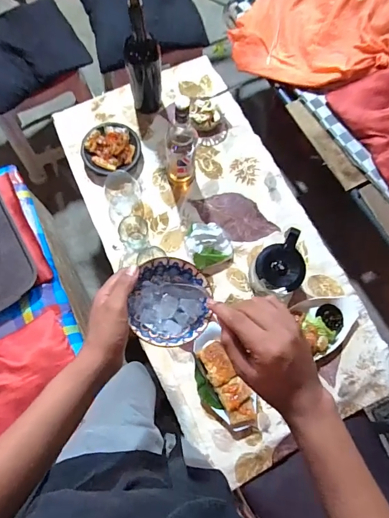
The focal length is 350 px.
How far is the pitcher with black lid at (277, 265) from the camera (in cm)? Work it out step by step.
Opposite edges: (288, 229), (288, 302)
Physical span: about 18.0 cm
Apparent span = 302 - 229 = 73 px
Depth = focal length * physical span / apparent span = 350 * 18.0 / 73 = 86.3 cm
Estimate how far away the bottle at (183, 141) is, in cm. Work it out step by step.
Opposite edges: (185, 96), (176, 186)
Physical span: about 20.9 cm
Apparent span = sqrt((185 - 176)^2 + (186 - 96)^2) = 90 px
Depth = focal length * physical span / apparent span = 350 * 20.9 / 90 = 81.3 cm
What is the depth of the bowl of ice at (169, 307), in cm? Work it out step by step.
Opposite edges: (168, 256), (168, 347)
Physical span: about 11.7 cm
Apparent span = 347 - 256 = 91 px
Depth = focal length * physical span / apparent span = 350 * 11.7 / 91 = 45.0 cm
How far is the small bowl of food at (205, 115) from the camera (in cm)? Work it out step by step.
Opposite edges: (205, 99), (205, 132)
Physical span: about 9.0 cm
Apparent span = 132 - 99 = 33 px
Depth = focal length * physical span / apparent span = 350 * 9.0 / 33 = 95.5 cm
